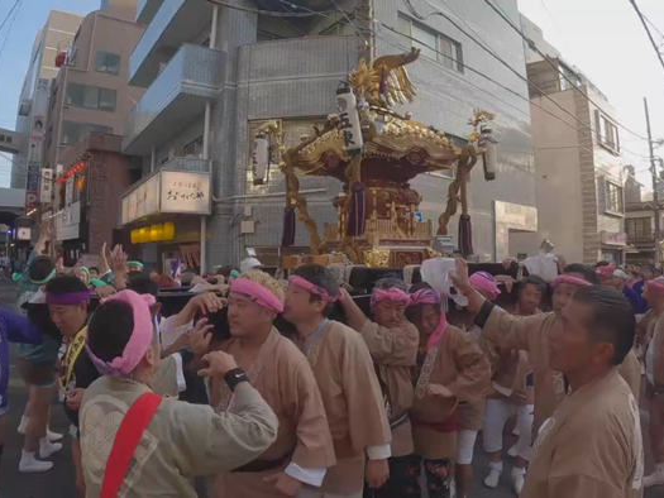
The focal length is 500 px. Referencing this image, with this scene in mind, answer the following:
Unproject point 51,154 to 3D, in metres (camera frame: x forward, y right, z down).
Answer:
(33.64, -19.42, -6.52)

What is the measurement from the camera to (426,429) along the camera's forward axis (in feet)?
12.2

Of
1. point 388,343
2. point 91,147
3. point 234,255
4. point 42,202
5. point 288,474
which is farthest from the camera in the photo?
point 42,202

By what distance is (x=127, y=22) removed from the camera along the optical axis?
109 ft

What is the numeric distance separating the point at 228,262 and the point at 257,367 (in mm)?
13607

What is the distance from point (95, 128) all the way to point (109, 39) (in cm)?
583

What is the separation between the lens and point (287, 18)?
17115 mm

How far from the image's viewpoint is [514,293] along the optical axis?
5402 millimetres

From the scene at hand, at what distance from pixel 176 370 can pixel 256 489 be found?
0.73 m

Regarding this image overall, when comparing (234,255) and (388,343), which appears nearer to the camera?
(388,343)

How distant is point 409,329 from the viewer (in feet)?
11.8

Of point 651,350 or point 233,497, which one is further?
point 651,350

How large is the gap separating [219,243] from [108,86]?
72.3ft

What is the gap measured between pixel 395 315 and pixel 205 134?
1428cm

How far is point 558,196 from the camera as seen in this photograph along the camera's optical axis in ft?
84.9

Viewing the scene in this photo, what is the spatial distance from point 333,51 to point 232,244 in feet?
22.3

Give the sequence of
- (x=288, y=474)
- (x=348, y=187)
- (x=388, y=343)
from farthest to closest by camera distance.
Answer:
(x=348, y=187), (x=388, y=343), (x=288, y=474)

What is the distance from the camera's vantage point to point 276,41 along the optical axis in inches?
614

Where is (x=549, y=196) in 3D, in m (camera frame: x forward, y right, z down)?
(26.10, 11.27, -2.73)

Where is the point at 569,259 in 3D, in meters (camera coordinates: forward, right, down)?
(24.96, 11.77, 0.53)

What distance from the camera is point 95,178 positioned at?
23.5m

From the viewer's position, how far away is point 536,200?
26204mm

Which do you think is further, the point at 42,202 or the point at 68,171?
the point at 42,202
